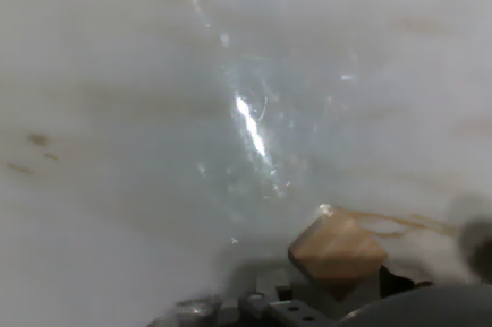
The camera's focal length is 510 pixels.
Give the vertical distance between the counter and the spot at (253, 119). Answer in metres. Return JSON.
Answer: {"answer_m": 0.000}
